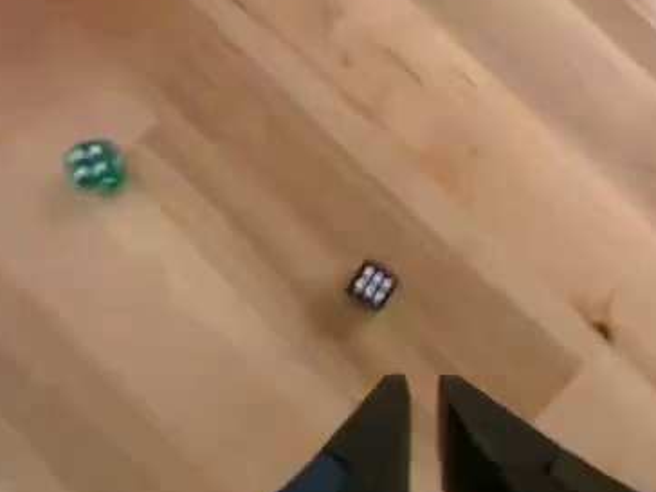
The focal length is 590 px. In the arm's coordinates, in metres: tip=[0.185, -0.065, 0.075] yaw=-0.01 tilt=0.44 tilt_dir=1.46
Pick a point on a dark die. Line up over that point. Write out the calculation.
Dark die: pixel (372, 285)
Going straight down, the gripper lands at: (391, 369)
Gap right in the picture ≈ -0.007 m
Gap up in the picture ≈ 0.028 m
Picture right, in the arm's axes = (cos(yaw), sin(yaw)) = (cos(-0.01), sin(-0.01)) = (1.000, -0.010)
Picture up, in the arm's axes = (-sin(yaw), cos(yaw)) = (0.010, 1.000)
Move = gap right × picture right + gap up × picture up = -0.007 × (1.000, -0.010) + 0.028 × (0.010, 1.000) = (-0.007, 0.028) m
Goal = tip + move = (0.185, -0.065) + (-0.007, 0.028) = (0.178, -0.037) m
Distance to move = √((-0.007)² + 0.028²) = 0.029 m
Lined up already (within 0.02 m)? 0.029 ≥ 0.02, so no
